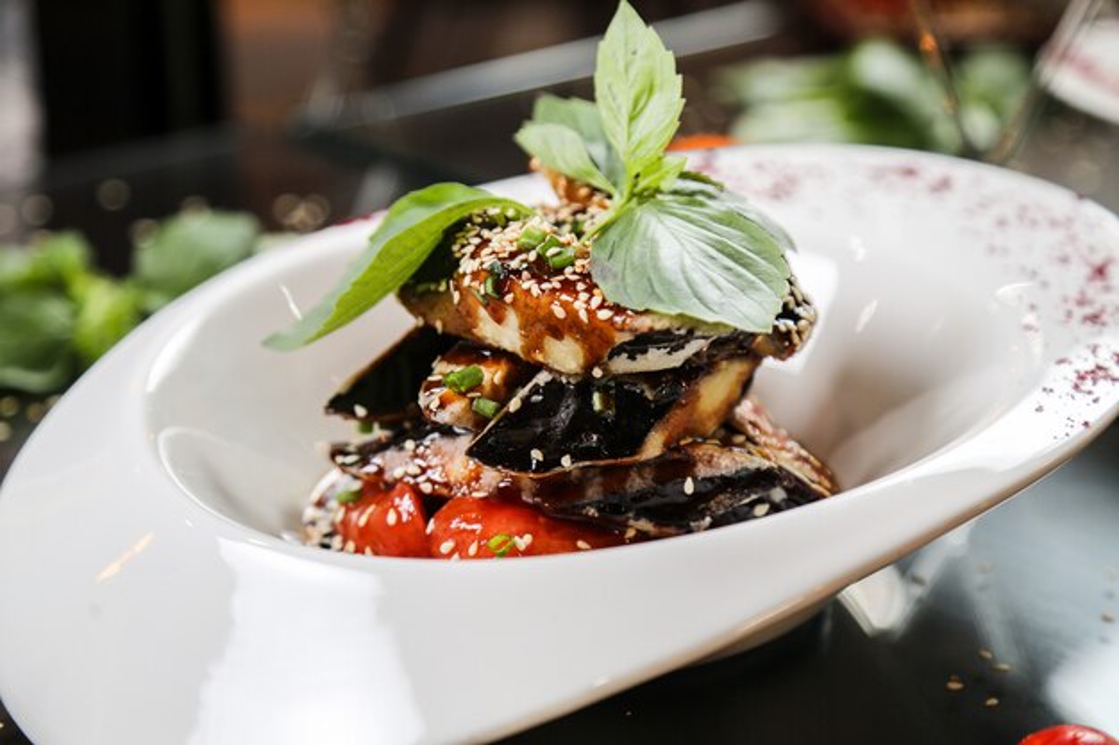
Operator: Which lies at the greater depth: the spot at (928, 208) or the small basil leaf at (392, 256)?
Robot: The spot at (928, 208)
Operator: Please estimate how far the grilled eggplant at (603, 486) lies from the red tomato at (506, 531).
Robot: 2.2 cm
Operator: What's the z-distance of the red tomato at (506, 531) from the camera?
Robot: 41.4 cm
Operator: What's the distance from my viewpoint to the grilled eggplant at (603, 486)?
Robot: 40.9 cm
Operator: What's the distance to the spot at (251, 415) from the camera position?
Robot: 47.5 cm
